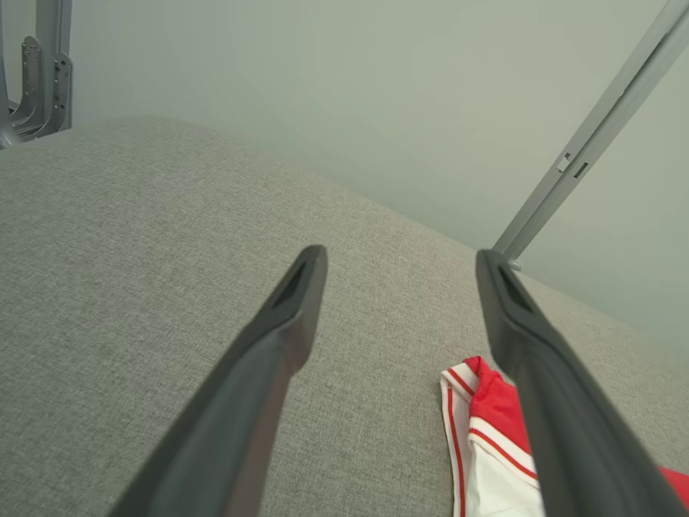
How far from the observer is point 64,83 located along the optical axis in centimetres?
72.8

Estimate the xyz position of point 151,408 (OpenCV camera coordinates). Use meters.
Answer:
(-0.096, 0.075, 0.201)

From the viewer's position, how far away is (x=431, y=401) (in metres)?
0.26

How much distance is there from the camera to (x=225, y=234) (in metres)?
0.31

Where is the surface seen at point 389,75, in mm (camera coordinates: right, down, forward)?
(69, -282, 563)

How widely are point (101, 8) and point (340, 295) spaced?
0.67m

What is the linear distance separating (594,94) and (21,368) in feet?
2.23

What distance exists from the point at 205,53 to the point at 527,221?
624 mm

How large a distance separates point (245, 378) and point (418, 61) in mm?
578

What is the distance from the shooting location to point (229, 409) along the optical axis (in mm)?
69

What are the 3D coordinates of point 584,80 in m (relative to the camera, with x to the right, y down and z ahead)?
(0.352, -0.262, 0.497)

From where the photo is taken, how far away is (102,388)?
0.658ft

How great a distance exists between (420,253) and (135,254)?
0.26 meters

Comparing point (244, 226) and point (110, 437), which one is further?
point (244, 226)

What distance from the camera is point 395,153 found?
635 mm

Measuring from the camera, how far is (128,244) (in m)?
0.27

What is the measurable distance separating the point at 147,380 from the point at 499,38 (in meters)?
0.57

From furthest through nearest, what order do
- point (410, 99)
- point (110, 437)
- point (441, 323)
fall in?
point (410, 99), point (441, 323), point (110, 437)

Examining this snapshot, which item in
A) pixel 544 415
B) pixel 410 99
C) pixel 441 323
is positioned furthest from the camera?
pixel 410 99

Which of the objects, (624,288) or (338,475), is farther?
(624,288)

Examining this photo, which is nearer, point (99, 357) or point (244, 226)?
point (99, 357)

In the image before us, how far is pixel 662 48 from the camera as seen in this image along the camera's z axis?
1.456 ft

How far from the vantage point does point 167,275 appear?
0.26 metres
